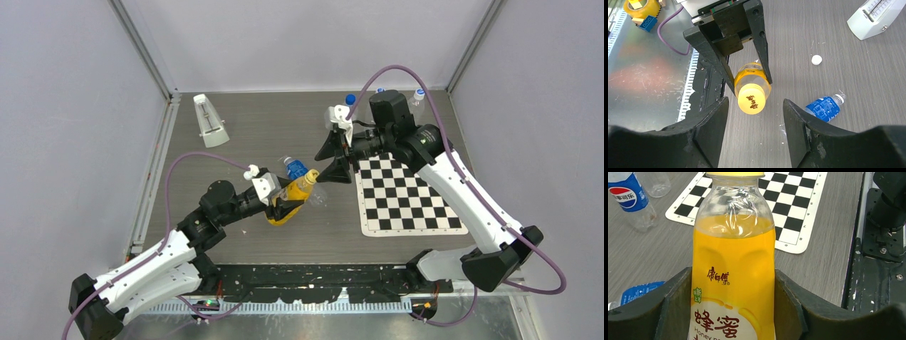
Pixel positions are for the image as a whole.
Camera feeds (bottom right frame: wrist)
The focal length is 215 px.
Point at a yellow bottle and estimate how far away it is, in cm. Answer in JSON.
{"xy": [732, 271], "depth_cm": 11.1}
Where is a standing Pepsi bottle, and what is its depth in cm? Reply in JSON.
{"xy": [626, 189], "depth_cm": 40.1}
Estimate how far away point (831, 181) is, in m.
0.545
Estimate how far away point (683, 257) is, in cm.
44.5
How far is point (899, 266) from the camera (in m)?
0.390
